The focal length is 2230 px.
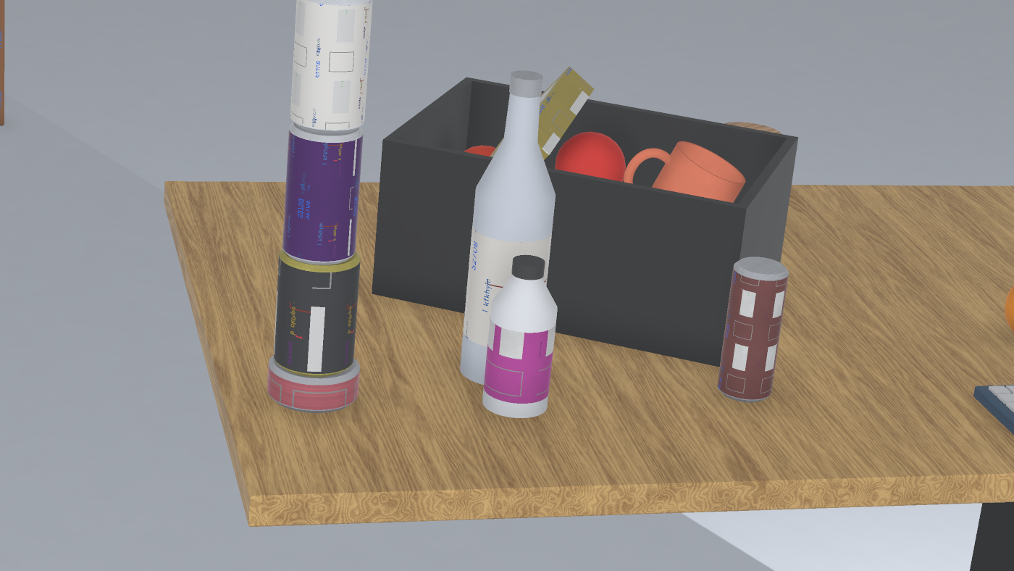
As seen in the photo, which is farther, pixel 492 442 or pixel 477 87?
pixel 477 87

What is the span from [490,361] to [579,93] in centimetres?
41.1

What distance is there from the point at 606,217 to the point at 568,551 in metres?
1.307

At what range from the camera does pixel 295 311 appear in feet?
6.606

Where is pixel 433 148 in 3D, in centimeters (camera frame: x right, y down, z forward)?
(-7.4, -13.8, 225.1)

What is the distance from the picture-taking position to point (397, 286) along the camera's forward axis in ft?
7.595

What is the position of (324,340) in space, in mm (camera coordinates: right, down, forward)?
(-166, 50, 2021)

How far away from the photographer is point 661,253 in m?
2.210

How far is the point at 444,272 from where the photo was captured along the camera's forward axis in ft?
7.522

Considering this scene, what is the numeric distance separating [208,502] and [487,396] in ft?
4.856

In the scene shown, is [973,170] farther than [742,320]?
Yes

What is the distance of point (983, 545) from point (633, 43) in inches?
130.69

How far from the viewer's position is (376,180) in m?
4.943

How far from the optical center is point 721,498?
1995 mm

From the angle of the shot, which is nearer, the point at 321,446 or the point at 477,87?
the point at 321,446

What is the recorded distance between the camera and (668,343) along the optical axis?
224.0cm

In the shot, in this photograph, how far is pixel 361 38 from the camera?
1935mm
